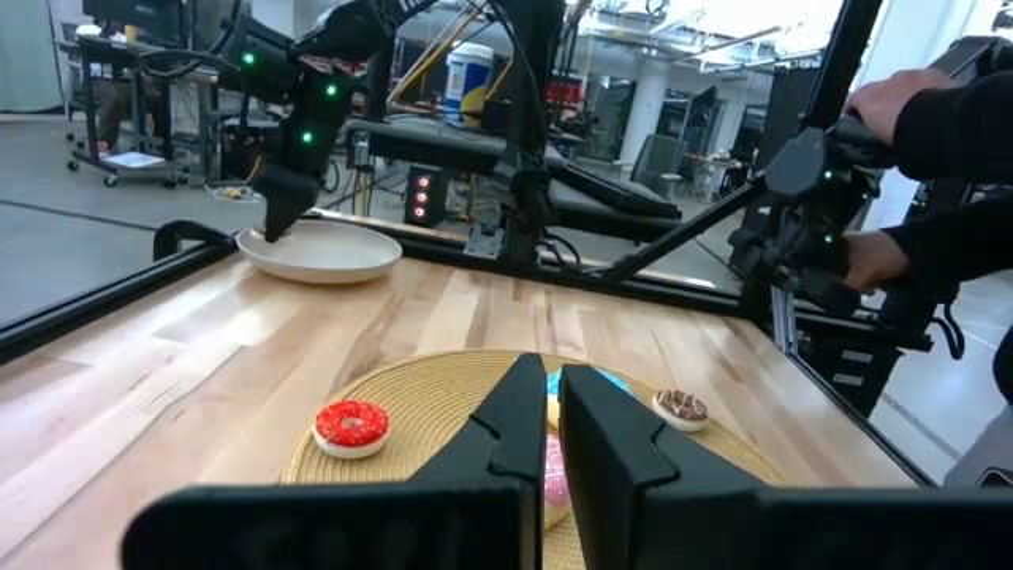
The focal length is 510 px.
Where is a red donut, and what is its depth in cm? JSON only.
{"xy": [350, 426], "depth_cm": 33.1}
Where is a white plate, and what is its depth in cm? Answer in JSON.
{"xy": [333, 252], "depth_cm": 66.8}
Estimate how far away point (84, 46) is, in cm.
317.8
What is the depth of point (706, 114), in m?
4.12
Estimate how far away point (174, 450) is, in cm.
31.7
